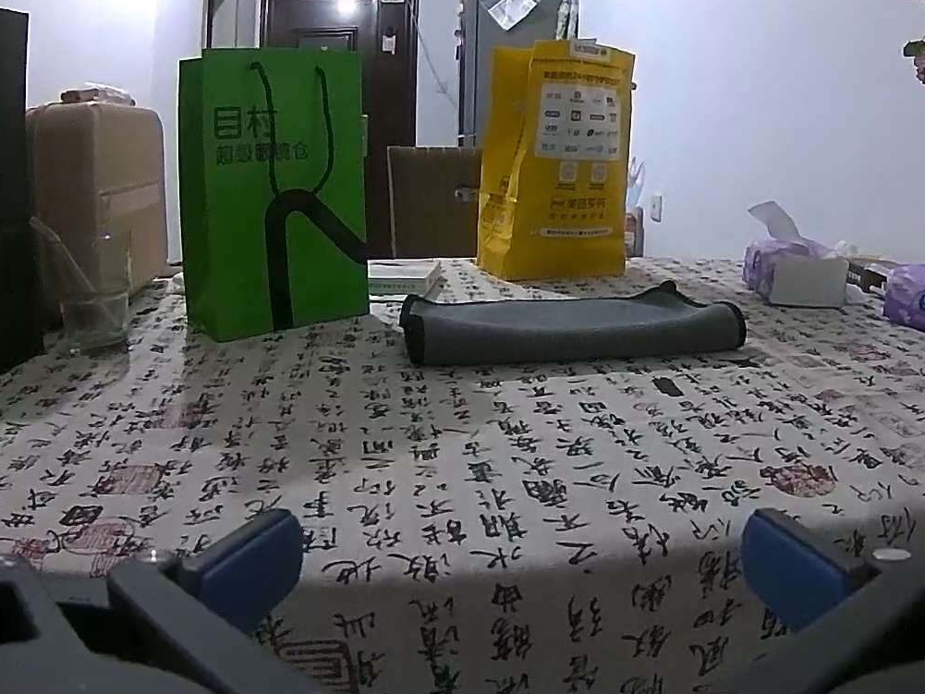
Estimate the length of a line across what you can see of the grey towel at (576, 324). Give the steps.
Actual span ~ 29.6 cm
Endpoints: (402, 335), (743, 315)
Span in pixels = sqrt((743 - 402)**2 + (335 - 315)**2) = 342 px
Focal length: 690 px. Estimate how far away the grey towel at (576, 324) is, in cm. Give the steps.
Distance from the camera = focal length * actual span / span in pixels = 690 * 29.6 / 342 = 59.7 cm
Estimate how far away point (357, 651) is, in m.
0.27
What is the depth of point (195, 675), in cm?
6.5
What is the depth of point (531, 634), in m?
0.29
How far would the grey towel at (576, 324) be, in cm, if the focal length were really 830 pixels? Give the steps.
Distance from the camera = focal length * actual span / span in pixels = 830 * 29.6 / 342 = 71.8 cm
